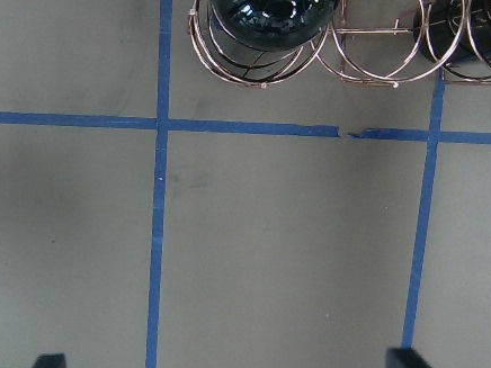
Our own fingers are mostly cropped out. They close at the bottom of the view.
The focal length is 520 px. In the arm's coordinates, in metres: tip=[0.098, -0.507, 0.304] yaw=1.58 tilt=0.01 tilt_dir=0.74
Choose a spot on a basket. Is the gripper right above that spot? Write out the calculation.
Basket: at (360, 24)
Going straight down, the gripper lands at: (195, 202)
Gap right in the image ≈ 0.141 m
Gap up in the image ≈ 0.150 m
Image right, in the arm's axes = (cos(yaw), sin(yaw)) = (cos(1.58), sin(1.58)) = (-0.009, 1.000)
Image up, in the arm's axes = (-sin(yaw), cos(yaw)) = (-1.000, -0.009)
Move = gap right * image right + gap up * image up = 0.141 * (-0.009, 1.000) + 0.150 * (-1.000, -0.009) = (-0.151, 0.140) m
Goal = tip + move = (0.098, -0.507) + (-0.151, 0.140) = (-0.053, -0.367) m
Distance to move = sqrt((-0.151)^2 + 0.140^2) = 0.206 m
Lined up (within 0.02 m)? 0.206 >= 0.02, so no
